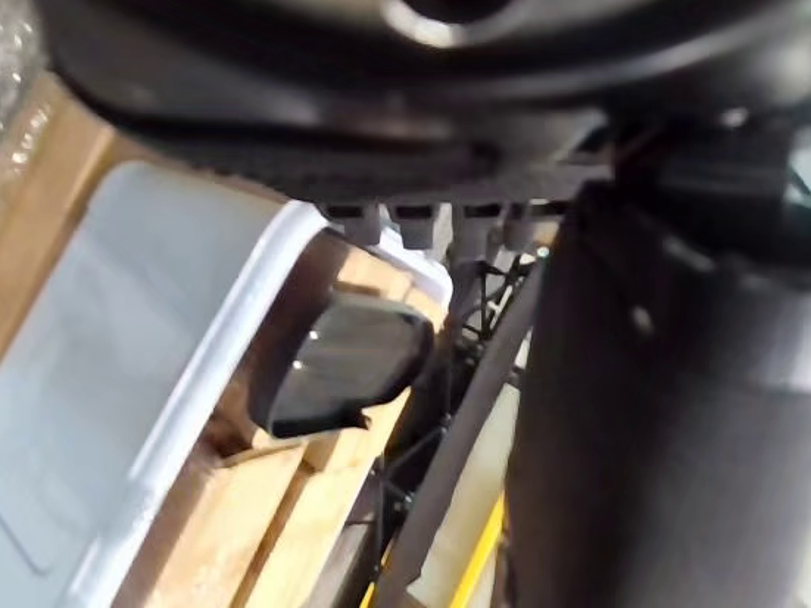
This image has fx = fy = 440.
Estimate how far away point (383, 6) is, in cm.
5.0
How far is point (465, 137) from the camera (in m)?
0.058
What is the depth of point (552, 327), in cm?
6.4
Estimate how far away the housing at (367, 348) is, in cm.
49.5
